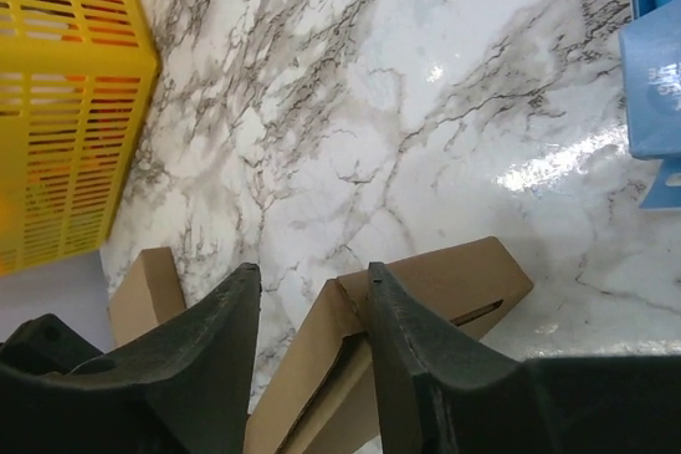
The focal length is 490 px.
The approach-axis offset between the TCP and the cardboard near (148, 296) is 0.166m.
The left/right displacement of the cardboard near (148, 296) relative to the tool tip is 0.174m left.
Only counting the approach direction, the basket near (46, 62) is forward of the fingertip plane by 0.263m.
Compared with the fingertips, the basket near (46, 62) sits off to the side by 0.222m left.
